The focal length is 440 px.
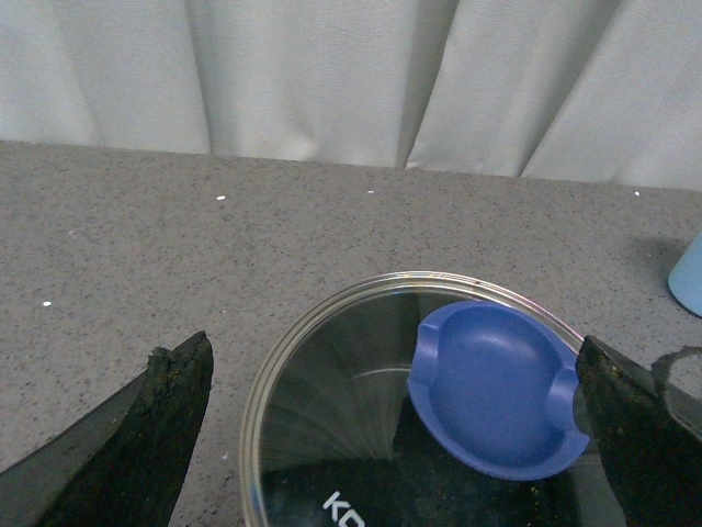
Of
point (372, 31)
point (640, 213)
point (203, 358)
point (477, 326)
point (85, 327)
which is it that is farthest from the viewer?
point (640, 213)

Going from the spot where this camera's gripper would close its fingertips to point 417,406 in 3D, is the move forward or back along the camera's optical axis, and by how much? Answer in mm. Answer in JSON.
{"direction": "forward", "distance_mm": 25}

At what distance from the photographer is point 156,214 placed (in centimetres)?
36.6

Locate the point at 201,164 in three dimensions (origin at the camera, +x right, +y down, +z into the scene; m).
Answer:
(-0.143, -0.102, 0.419)

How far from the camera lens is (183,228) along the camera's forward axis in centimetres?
35.7

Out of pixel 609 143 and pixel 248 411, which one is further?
pixel 609 143

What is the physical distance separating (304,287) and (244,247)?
0.063 metres

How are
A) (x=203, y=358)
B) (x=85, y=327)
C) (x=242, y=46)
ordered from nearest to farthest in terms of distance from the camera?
(x=203, y=358), (x=85, y=327), (x=242, y=46)

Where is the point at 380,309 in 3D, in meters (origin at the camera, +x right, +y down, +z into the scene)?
(0.015, 0.019, 0.219)

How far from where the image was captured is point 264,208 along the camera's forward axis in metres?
0.386

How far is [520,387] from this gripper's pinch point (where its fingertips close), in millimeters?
62

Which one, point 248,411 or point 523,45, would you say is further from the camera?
point 523,45

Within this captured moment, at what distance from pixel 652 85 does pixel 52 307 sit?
1.663 feet

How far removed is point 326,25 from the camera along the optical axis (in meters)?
0.340

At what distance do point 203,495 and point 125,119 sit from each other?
337mm

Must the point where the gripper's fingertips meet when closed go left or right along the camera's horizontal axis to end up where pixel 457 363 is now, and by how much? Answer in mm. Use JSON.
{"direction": "right", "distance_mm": 25}

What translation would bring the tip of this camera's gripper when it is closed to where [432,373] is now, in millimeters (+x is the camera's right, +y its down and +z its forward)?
(15, 14, 34)

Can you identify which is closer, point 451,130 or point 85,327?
point 85,327

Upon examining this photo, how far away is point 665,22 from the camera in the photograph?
1.096 ft

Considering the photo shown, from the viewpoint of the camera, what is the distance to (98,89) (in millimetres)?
379

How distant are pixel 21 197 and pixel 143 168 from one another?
9.9 cm

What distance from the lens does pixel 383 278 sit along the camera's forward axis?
0.217 meters

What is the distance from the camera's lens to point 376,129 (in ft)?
1.349

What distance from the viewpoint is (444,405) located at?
5.18 inches

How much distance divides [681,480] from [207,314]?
0.910 ft

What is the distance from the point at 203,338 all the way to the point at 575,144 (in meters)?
0.441

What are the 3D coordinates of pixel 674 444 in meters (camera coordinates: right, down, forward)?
(0.055, 0.029, 0.073)
